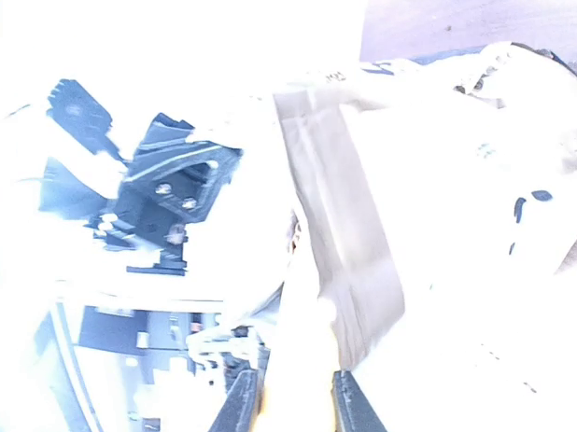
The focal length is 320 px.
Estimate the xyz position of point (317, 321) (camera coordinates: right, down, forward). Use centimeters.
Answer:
(1.1, 3.8, 11.0)

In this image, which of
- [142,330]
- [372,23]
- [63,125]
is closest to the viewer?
[63,125]

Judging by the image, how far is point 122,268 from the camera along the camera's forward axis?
728 mm

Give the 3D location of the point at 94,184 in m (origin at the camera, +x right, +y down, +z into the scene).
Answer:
(-0.143, -0.023, 0.203)

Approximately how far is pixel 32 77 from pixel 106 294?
0.579m

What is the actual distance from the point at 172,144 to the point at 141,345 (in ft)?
2.785

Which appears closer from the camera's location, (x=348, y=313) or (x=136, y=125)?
(x=348, y=313)

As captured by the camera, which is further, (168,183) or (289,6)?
(289,6)

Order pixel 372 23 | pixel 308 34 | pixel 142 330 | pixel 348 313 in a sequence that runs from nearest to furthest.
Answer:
pixel 348 313
pixel 372 23
pixel 308 34
pixel 142 330

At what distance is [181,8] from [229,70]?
18.9cm

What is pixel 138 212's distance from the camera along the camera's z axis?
19.5 centimetres

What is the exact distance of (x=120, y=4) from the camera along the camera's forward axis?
53.2cm

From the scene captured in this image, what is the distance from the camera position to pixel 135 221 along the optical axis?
19.4cm

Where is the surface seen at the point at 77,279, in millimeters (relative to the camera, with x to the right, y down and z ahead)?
(-556, 168, 700)

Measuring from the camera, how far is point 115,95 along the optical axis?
58.8cm

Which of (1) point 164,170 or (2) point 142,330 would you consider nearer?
(1) point 164,170

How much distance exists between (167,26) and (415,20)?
1.677ft

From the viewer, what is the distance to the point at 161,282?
0.770 m

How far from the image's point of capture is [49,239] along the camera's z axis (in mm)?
648

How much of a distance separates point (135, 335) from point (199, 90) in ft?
2.315

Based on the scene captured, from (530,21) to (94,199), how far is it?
49.2cm

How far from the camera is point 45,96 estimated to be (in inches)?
5.47

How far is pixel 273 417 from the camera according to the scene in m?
0.072
